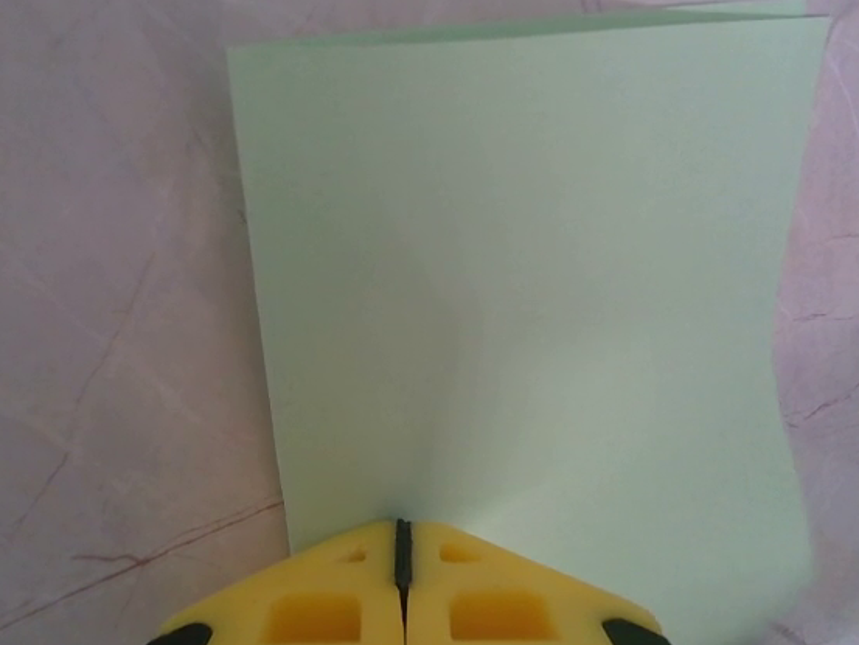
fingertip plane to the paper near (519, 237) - 0.4 in
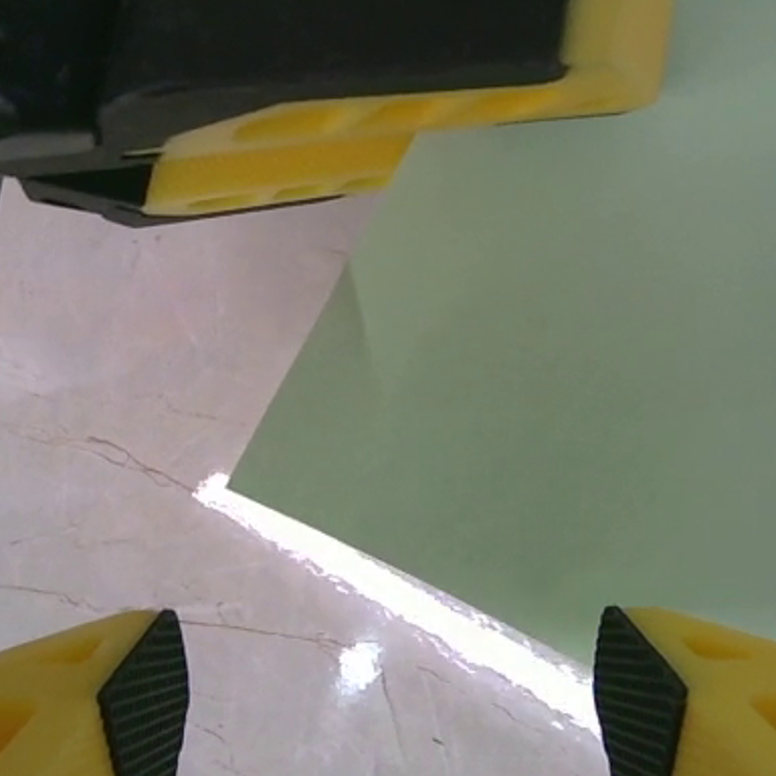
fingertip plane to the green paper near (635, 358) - 2.4 in
